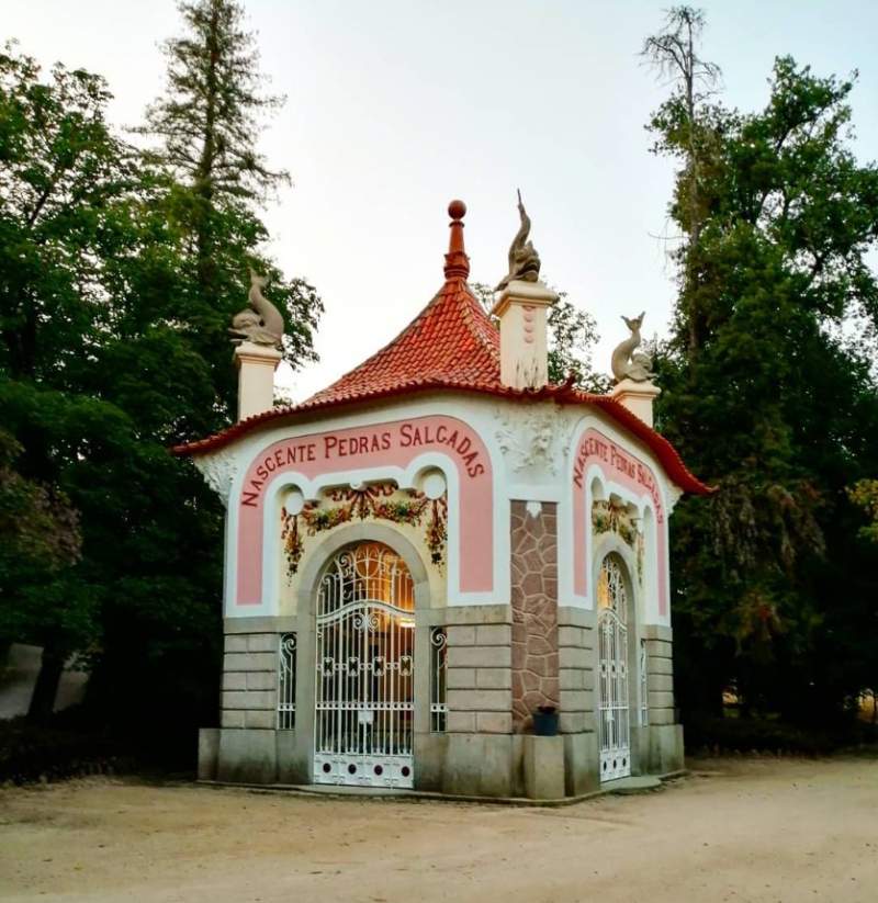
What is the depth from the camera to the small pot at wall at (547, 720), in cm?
1221.1
